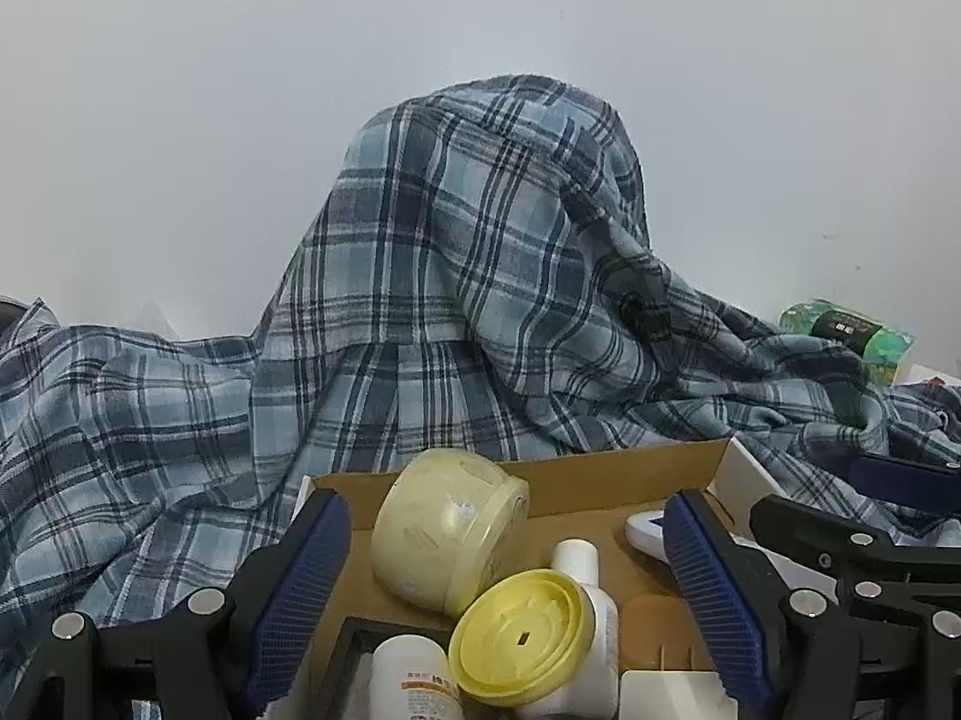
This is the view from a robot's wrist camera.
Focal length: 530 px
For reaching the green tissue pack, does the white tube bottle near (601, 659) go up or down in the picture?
Up
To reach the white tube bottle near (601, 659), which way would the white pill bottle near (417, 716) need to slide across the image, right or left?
Right
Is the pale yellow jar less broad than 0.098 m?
Yes
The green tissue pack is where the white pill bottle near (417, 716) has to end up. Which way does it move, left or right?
Right
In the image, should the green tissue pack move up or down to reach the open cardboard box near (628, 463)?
Down
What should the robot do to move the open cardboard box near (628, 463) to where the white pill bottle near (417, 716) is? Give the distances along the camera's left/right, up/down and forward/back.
Left: 0.093 m, down: 0.050 m and back: 0.148 m
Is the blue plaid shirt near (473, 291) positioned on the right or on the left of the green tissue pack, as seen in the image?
Left
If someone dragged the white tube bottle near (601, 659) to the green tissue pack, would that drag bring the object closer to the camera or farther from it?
Farther
